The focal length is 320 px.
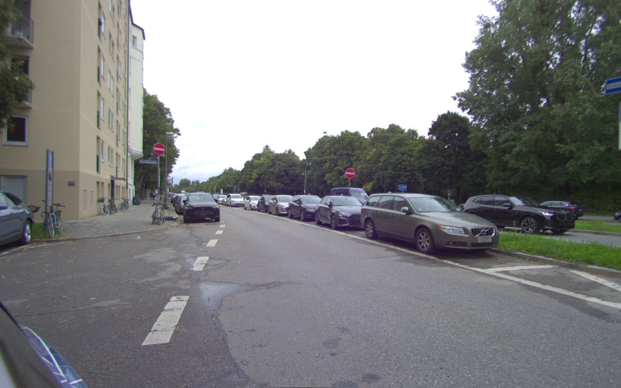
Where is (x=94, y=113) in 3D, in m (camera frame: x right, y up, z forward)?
(-12.87, 4.71, 19.70)

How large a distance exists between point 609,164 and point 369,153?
4161 cm

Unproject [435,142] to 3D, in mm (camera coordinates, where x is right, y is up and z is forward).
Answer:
(20058, 7588, 49949)

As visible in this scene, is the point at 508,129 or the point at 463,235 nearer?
the point at 463,235

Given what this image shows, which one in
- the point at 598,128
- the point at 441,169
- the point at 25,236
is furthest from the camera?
the point at 441,169

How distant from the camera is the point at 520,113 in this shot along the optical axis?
129ft

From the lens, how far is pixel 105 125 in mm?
23389

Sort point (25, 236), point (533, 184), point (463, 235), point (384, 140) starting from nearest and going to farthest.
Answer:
point (463, 235), point (25, 236), point (533, 184), point (384, 140)

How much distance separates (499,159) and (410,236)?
135 ft

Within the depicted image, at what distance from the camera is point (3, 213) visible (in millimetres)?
8117

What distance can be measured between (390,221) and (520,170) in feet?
118

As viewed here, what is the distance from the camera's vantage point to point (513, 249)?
765cm

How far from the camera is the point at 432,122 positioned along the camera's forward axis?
170 ft

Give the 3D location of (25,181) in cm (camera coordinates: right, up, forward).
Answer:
(-1337, 51, 1537)

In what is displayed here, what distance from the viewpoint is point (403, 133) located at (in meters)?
74.3

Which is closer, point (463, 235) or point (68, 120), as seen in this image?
point (463, 235)

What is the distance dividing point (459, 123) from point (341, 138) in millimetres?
32995

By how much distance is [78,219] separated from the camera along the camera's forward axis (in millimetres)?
14921

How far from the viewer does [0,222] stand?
311 inches

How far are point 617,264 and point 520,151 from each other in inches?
1500

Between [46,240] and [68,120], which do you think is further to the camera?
[68,120]

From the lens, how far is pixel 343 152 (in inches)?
3018

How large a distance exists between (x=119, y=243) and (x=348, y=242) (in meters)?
6.26
